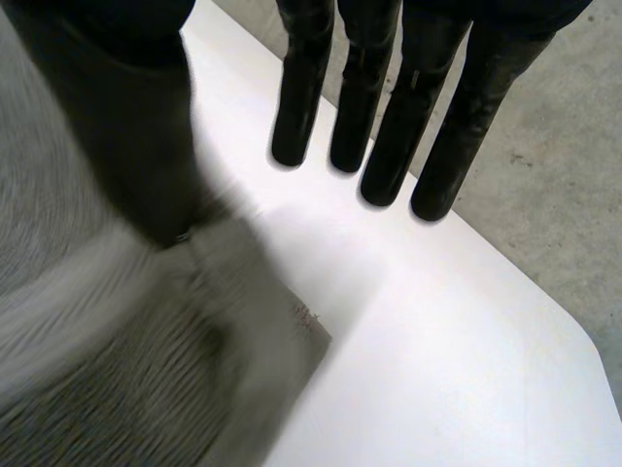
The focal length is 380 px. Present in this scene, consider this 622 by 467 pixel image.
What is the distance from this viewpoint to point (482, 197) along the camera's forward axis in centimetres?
52.7

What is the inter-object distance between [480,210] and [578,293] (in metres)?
0.167

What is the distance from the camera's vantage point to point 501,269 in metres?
0.503

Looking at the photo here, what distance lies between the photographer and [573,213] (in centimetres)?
48.2

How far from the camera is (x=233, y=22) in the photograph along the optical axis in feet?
2.005

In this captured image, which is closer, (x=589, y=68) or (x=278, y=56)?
(x=589, y=68)

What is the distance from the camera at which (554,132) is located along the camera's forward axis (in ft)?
1.530

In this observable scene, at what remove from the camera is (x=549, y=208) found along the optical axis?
19.43 inches

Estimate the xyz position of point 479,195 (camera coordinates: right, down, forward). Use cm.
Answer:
(23.8, -4.9, 52.8)

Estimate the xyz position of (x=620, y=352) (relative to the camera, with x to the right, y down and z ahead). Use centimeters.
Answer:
(41.6, 16.3, 50.5)

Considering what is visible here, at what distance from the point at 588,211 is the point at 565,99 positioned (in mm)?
141

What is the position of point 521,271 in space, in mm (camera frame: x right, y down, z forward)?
(299, 58, 532)

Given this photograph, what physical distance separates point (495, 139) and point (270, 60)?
0.342 metres

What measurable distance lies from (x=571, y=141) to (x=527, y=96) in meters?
0.076

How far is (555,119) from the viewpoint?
1.517 ft

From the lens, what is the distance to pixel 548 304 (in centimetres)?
50.0

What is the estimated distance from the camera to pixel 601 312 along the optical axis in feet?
1.646
